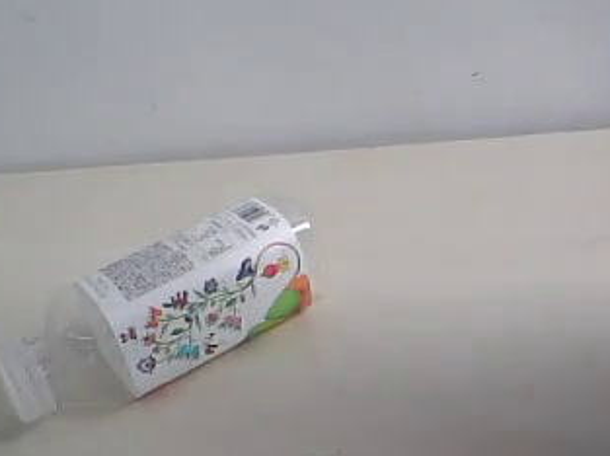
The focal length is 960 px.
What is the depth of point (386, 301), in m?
0.540
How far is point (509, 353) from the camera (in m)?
0.481
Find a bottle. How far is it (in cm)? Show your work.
Location: (172, 320)
Edges: (121, 257), (181, 377)
Span in pixels = sqrt((181 - 121)^2 + (377 - 257)^2) = 134 px
True span: about 7.2 cm
Distance from the camera = focal length * true span / span in pixels = 960 * 7.2 / 134 = 51.6 cm
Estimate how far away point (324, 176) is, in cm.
68.5
